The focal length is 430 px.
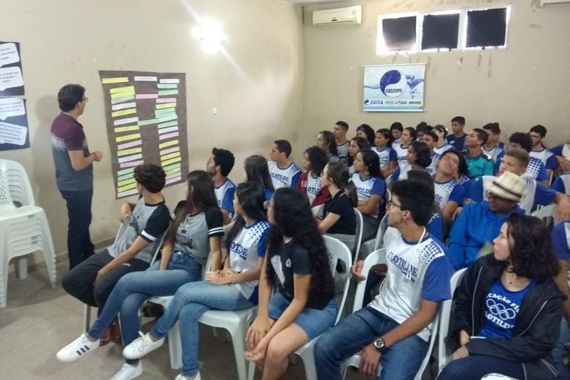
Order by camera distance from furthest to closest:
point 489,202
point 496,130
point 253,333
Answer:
point 496,130 > point 489,202 > point 253,333

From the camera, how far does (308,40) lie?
6758mm

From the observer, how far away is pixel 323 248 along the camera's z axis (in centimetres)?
181

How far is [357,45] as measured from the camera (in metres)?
6.42

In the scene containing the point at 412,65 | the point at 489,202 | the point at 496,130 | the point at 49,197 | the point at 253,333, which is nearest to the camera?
the point at 253,333

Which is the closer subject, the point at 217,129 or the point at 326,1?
the point at 217,129

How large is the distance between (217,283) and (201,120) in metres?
3.21

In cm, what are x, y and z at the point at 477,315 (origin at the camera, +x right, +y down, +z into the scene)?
(74, 48, 163)

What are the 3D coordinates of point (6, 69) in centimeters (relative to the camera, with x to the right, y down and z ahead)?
(-200, -86, 305)

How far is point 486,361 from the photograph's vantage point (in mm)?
1490

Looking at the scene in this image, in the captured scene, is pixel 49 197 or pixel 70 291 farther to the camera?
pixel 49 197

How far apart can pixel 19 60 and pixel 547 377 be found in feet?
12.1

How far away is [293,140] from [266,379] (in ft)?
17.6

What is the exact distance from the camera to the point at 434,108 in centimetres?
608

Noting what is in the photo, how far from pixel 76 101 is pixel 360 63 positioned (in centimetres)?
452

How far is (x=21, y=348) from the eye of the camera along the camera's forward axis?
7.75 feet

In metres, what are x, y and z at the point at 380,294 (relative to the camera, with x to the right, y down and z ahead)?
(0.42, 0.46, 1.88)

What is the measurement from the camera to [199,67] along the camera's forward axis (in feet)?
15.8

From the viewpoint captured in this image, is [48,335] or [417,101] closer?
[48,335]

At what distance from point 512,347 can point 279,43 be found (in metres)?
5.50

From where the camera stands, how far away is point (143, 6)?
4047 millimetres

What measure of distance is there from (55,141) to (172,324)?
5.85ft

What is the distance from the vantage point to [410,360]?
63.3 inches
